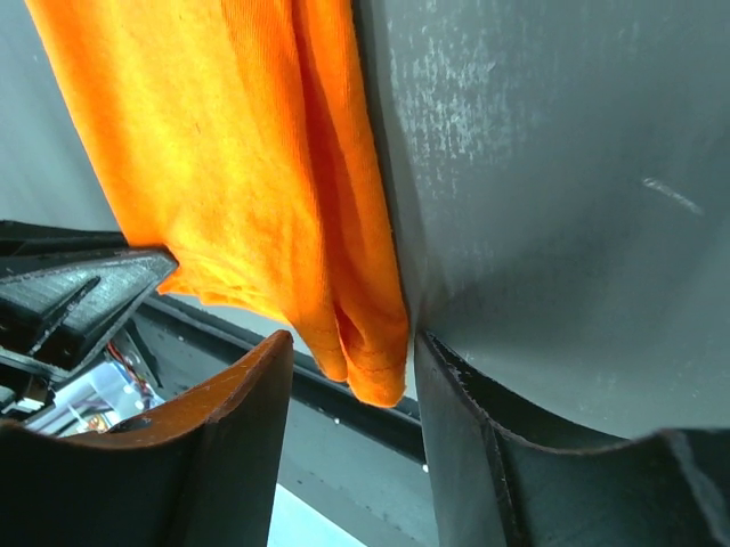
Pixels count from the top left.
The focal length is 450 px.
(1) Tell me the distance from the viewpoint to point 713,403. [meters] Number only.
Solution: 0.099
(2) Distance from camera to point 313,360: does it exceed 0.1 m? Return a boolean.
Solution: True
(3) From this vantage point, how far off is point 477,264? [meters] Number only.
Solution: 0.120
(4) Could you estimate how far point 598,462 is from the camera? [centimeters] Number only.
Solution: 4.3
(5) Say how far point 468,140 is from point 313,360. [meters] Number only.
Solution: 0.166
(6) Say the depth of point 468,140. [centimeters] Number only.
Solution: 10.2
